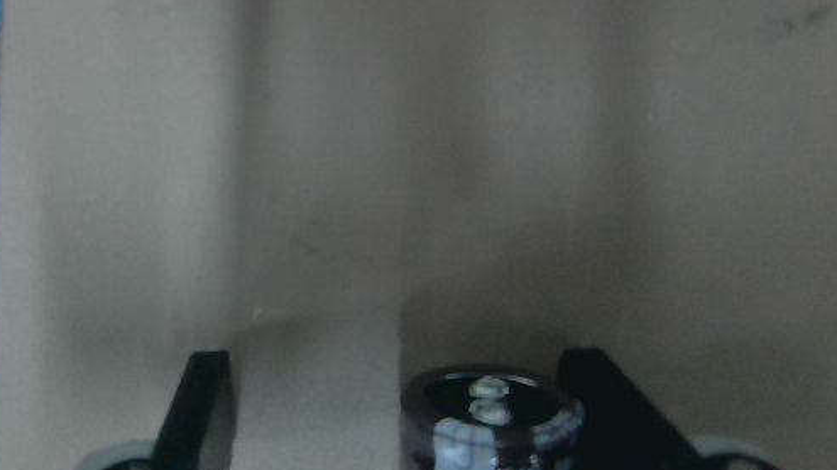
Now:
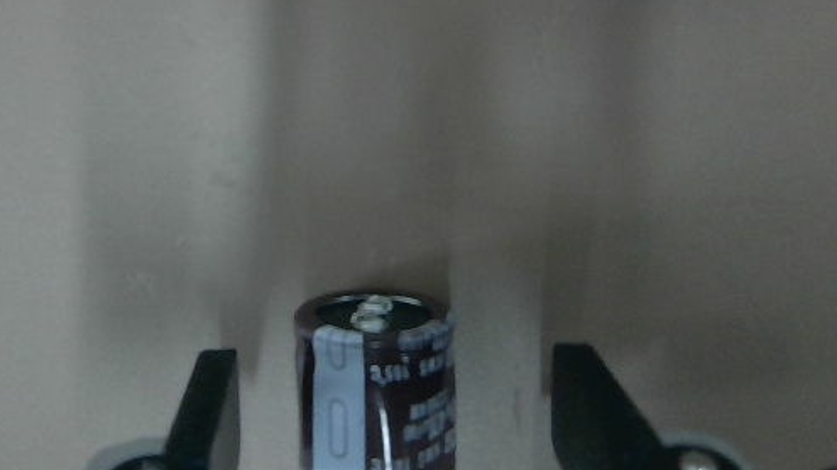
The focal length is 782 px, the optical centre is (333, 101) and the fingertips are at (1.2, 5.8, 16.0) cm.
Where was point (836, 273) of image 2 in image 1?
out of view
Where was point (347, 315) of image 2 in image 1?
[465, 402]
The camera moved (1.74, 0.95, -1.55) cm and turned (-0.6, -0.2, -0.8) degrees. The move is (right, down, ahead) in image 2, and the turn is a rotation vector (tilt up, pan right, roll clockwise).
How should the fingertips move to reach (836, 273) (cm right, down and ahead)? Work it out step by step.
Match in image 1: out of view, so can't triangulate
Estimated depth ≈ 15.5 cm
Right of the camera = (x − centre x) × depth / focal length = (836 − 333) × 15.5 / 782 = 10.0 cm
Down from the camera = (y − centre y) × depth / focal length = (273 − 101) × 15.5 / 782 = 3.4 cm
From the fingertips = (right, down, depth) − fingertips = (10.0, 3.4, 15.5) − (1.2, 5.8, 16.0) = (8.8, -2.4, -0.5) cm
Would the fingertips close on that exact spot? no
